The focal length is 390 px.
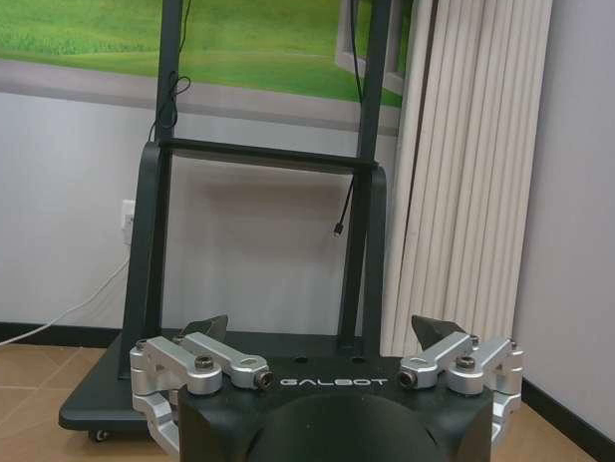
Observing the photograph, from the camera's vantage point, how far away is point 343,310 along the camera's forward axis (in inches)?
42.45

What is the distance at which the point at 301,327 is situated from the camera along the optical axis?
1179mm

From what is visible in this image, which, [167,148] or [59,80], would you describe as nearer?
[167,148]

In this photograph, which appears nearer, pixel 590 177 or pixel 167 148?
pixel 167 148

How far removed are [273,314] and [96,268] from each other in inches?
20.59

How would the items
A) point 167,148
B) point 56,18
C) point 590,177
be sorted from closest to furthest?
point 167,148
point 590,177
point 56,18

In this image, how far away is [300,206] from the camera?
44.96 inches

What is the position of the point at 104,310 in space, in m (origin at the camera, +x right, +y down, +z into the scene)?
(-0.585, 0.229, 1.103)

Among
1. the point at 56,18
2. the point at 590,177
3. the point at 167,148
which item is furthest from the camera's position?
the point at 56,18

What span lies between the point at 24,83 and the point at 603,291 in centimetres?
150.8

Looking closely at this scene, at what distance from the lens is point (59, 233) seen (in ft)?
3.50

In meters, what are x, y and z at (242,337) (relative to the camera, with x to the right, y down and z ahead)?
(-0.180, 0.295, 1.074)

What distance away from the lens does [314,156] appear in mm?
838

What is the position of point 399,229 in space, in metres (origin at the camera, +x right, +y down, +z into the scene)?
(0.243, -0.005, 1.044)

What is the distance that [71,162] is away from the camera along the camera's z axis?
1050mm

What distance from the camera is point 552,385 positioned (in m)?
0.98

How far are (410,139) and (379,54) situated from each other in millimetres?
232

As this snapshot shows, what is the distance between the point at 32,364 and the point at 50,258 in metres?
0.28

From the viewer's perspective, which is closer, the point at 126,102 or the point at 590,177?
the point at 590,177

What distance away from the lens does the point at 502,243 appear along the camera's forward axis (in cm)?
107.0

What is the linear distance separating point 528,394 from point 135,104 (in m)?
1.32

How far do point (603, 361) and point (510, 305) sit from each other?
0.26 metres

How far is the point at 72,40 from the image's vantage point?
3.337ft
